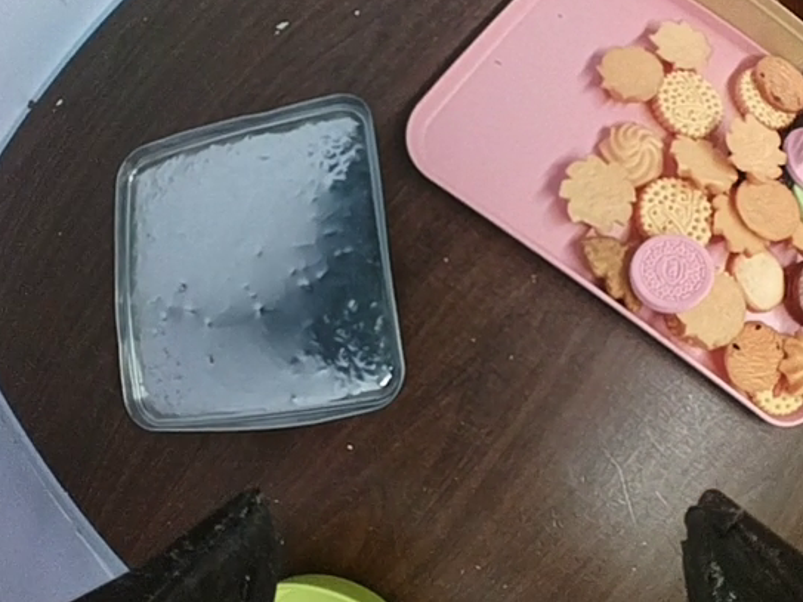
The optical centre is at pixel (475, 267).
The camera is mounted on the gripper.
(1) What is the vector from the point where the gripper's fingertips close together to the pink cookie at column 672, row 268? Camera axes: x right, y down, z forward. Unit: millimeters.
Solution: [101, -53, 154]
